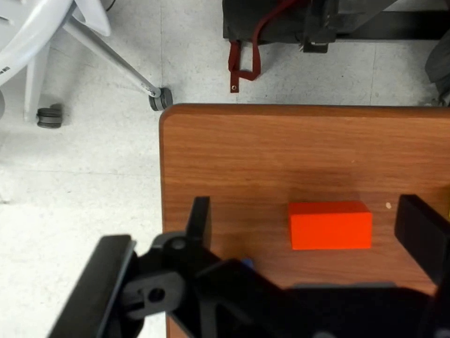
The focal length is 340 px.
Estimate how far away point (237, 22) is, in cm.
84.8
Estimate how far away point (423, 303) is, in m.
0.090
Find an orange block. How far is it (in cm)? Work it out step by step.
Position in the image: (329, 224)
Edges: (289, 226), (372, 224)
Apparent span = sqrt((372 - 289)**2 + (226 - 224)**2) = 83 px
Actual span ~ 6.1 cm
Distance = focal length * actual span / apparent span = 340 * 6.1 / 83 = 25.0 cm
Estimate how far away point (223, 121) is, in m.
0.272
